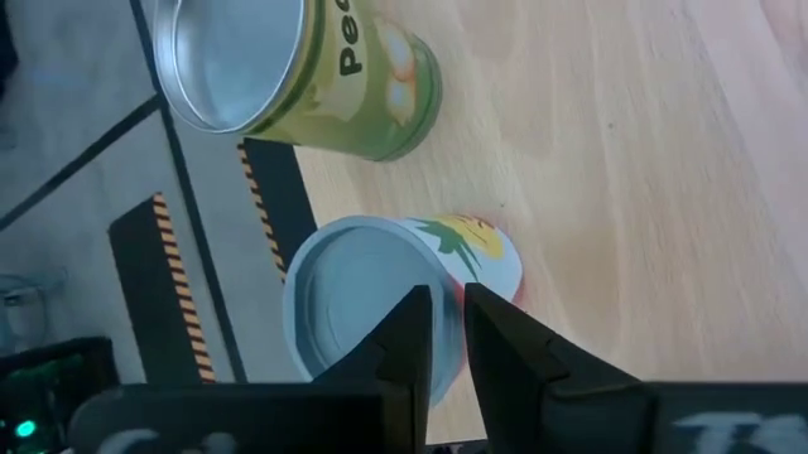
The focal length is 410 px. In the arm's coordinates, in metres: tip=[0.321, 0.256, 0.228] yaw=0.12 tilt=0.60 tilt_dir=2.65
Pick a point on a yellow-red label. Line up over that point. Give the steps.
Yellow-red label: at (496, 259)
Going straight down, the gripper lands at: (496, 282)
Offset right in the picture ≈ -0.002 m
Offset up in the picture ≈ 0.007 m
Picture right, in the arm's axes = (cos(yaw), sin(yaw)) = (cos(0.12), sin(0.12)) = (0.993, 0.120)
Picture up, in the arm's axes = (-sin(yaw), cos(yaw)) = (-0.120, 0.993)
Move = offset right × picture right + offset up × picture up = -0.002 × (0.993, 0.120) + 0.007 × (-0.120, 0.993) = (-0.003, 0.007) m
New position = tip + move = (0.321, 0.256) + (-0.003, 0.007) = (0.318, 0.263) m
Distance to move = √((-0.003)² + 0.007²) = 0.008 m
Lined up before moving (within 0.02 m)? 0.008 < 0.02, so yes
